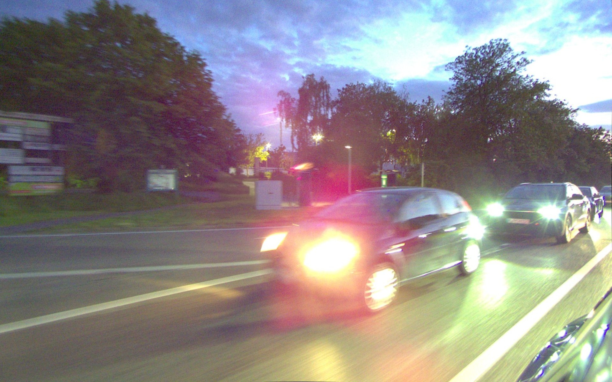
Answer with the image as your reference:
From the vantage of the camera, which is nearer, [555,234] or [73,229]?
[555,234]

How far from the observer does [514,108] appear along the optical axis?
31.4 meters

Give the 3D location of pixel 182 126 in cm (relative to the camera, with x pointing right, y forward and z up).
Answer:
(-992, 2631, 484)

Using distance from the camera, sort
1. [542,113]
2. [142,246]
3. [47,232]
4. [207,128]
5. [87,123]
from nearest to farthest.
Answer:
[142,246]
[47,232]
[87,123]
[207,128]
[542,113]

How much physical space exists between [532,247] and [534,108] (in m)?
39.4

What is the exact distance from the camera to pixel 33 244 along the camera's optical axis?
8059 millimetres

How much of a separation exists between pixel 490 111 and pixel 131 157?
33.0 metres

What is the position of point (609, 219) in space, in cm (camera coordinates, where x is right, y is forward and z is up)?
(1287, 1325, -128)

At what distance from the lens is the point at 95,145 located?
18719 mm

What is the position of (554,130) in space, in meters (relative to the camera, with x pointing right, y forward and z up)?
(29.49, 37.02, 6.42)

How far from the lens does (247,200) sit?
78.0 feet

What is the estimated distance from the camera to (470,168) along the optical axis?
30609mm

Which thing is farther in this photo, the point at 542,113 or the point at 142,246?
the point at 542,113

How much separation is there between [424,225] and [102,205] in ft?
57.4

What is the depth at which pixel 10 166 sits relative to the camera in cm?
1876

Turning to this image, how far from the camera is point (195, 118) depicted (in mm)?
22757

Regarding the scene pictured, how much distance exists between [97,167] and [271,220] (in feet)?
53.2

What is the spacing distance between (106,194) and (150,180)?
2.70 m

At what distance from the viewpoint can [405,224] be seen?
4.15 meters

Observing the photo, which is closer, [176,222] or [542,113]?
[176,222]

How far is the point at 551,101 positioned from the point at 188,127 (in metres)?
42.9

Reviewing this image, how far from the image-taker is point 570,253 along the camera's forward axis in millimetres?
6736

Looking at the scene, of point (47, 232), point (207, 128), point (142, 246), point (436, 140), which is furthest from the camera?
point (436, 140)
